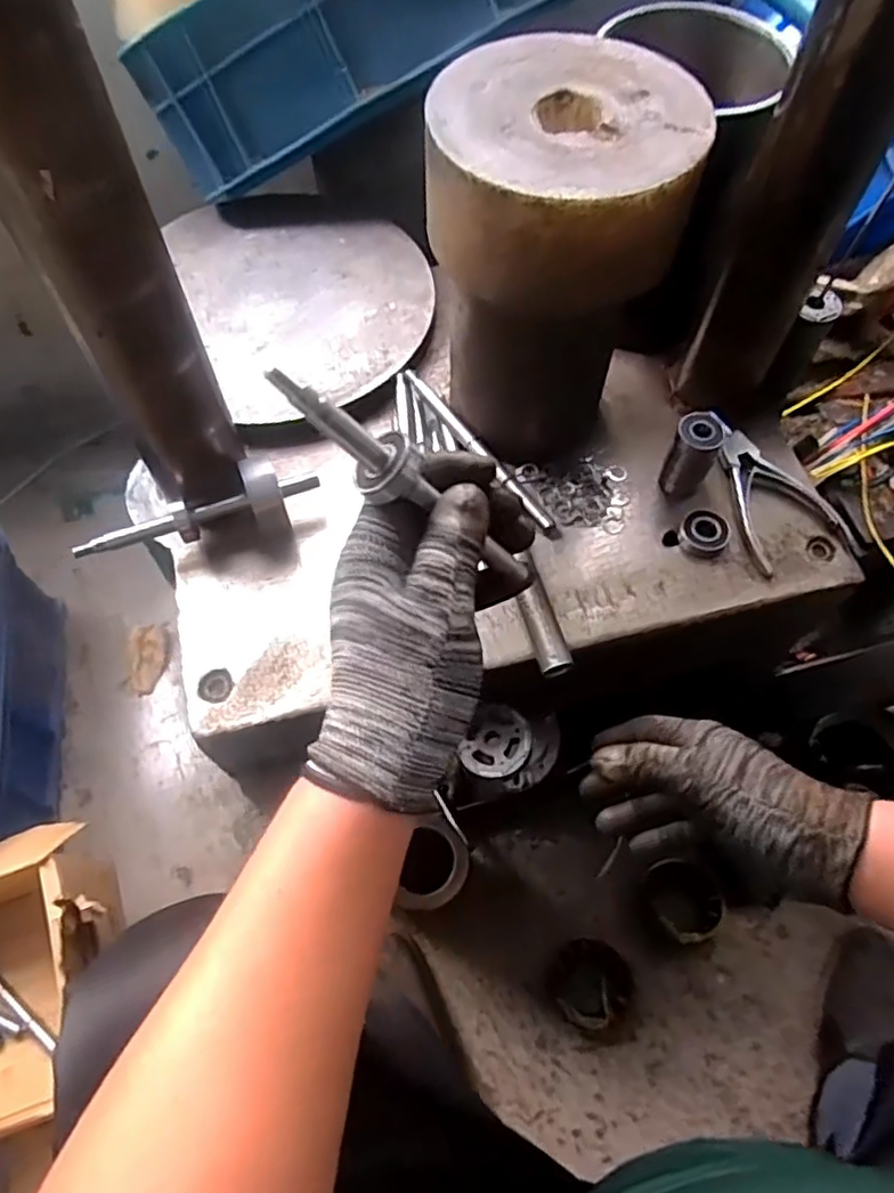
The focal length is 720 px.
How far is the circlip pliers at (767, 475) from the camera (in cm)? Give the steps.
Edge pixels: (723, 421), (768, 579)
Real span across the line of sight: about 11.8 cm
Apparent span = sqrt((768 - 723)^2 + (579 - 421)^2) = 164 px
Distance = focal length * real span / apparent span = 720 * 11.8 / 164 = 51.8 cm
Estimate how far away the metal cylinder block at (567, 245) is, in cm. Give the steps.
Edge pixels: (640, 45), (499, 456)
Real span across the line of sight: about 28.1 cm
Apparent span = sqrt((640 - 499)^2 + (456 - 45)^2) = 435 px
Distance = focal length * real span / apparent span = 720 * 28.1 / 435 = 46.5 cm
